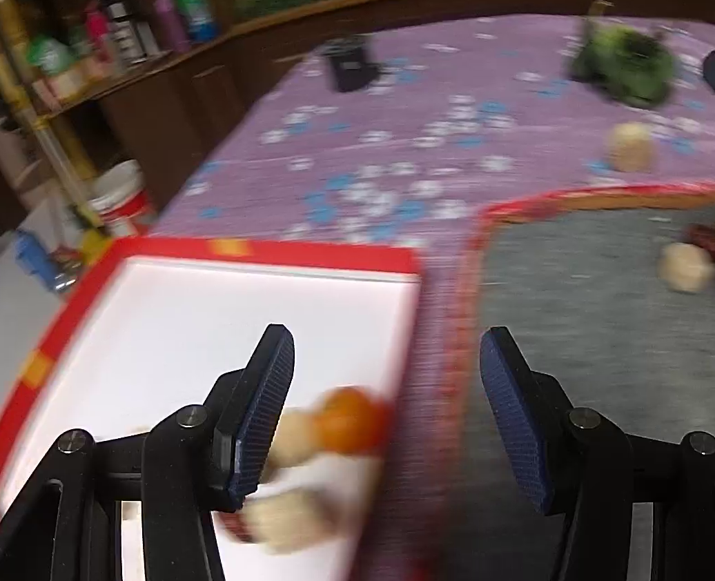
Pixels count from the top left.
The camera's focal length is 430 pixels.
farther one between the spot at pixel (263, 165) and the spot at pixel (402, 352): the spot at pixel (263, 165)
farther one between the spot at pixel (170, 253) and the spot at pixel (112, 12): the spot at pixel (112, 12)
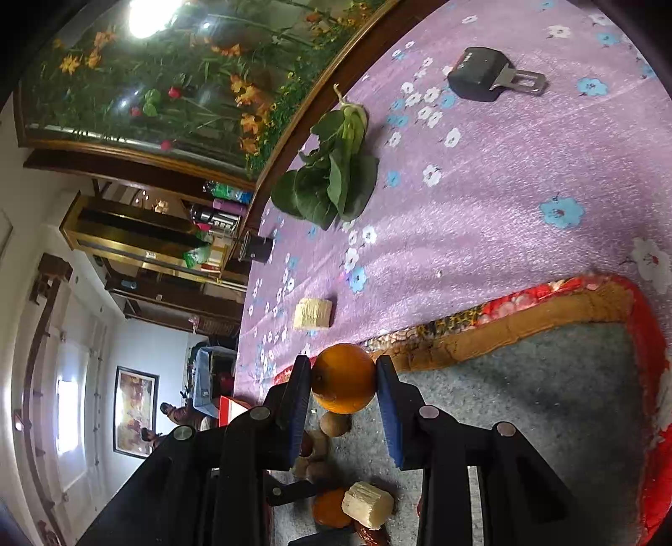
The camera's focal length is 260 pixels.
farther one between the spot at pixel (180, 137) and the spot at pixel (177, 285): the spot at pixel (177, 285)
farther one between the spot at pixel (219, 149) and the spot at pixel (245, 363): the spot at pixel (219, 149)
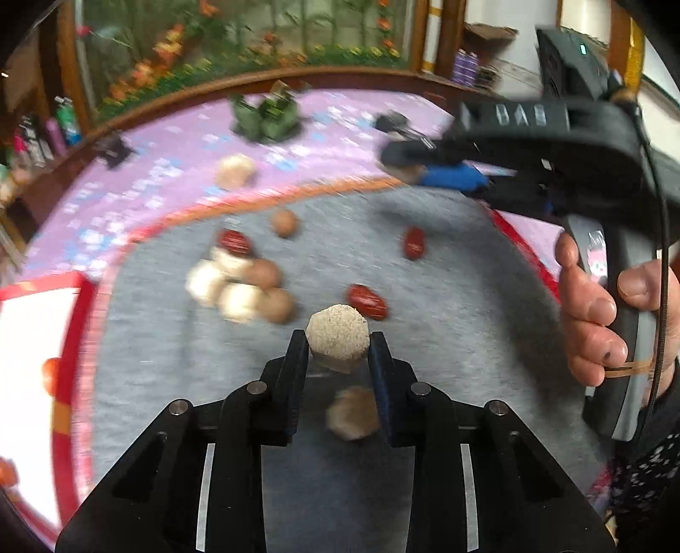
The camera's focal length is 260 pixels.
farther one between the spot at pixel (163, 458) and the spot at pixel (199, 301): the spot at pixel (199, 301)
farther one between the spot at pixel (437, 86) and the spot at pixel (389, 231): the spot at pixel (437, 86)
